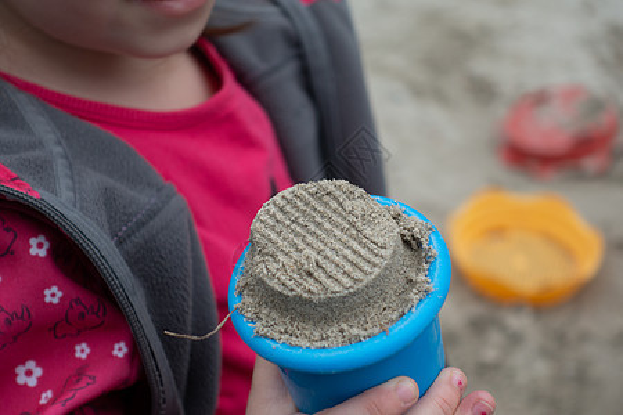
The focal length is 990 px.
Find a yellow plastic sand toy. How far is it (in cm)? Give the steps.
Position in the image: (524, 246)
Opposite edges: (449, 230), (600, 263)
Size in the image = sqrt((600 - 449)^2 + (263 - 230)^2) = 155 px
Physical size ≈ 13.1 cm
Depth = focal length * physical size / size in the image = 990 * 13.1 / 155 = 83.7 cm
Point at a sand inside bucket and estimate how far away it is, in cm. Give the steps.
Position in the image: (331, 266)
Opposite edges: (236, 288), (428, 245)
Size in the image = sqrt((428 - 236)^2 + (288 - 245)^2) = 197 px
Physical size ≈ 7.7 cm
Depth = focal length * physical size / size in the image = 990 * 7.7 / 197 = 38.7 cm
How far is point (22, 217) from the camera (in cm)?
40.8
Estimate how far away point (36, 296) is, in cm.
40.6
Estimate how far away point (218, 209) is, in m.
0.495
